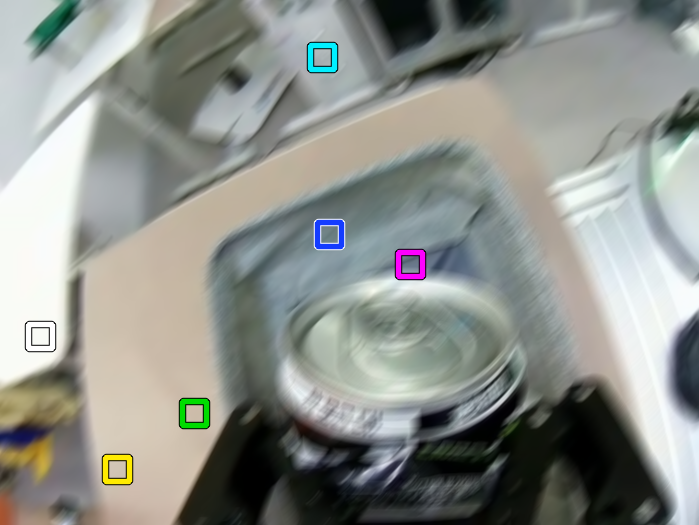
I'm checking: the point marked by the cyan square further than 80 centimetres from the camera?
Yes.
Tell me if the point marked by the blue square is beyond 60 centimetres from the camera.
No.
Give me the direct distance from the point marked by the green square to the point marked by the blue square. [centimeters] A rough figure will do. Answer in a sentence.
The actual distance between the point marked by the green square and the point marked by the blue square is close to 22 centimetres.
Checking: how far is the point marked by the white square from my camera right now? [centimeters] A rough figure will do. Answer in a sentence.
Along the camera's viewing axis, the point marked by the white square is 51 centimetres out.
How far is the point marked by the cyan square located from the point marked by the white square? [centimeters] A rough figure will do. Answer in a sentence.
The segment joining the point marked by the cyan square and the point marked by the white square has a length of 109 centimetres.
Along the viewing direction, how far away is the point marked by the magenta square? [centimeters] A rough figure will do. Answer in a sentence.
The point marked by the magenta square lies at roughly 32 centimetres from the camera.
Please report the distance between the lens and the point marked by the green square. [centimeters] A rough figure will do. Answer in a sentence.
The picture puts the point marked by the green square at a depth of 36 centimetres.
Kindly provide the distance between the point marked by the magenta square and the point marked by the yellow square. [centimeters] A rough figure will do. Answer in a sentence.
Measured in 3D, the distance from the point marked by the magenta square to the point marked by the yellow square is 41 centimetres.
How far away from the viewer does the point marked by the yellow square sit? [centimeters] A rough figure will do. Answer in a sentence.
The distance from the camera to the point marked by the yellow square is 37 centimetres.
